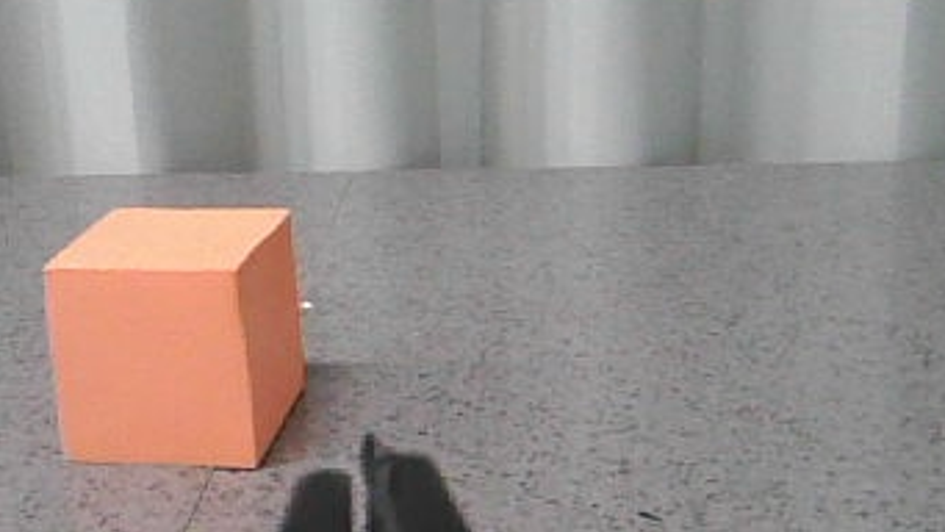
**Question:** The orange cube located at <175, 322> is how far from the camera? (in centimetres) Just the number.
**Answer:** 39.4

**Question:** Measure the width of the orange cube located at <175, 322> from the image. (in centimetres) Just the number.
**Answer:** 8.1

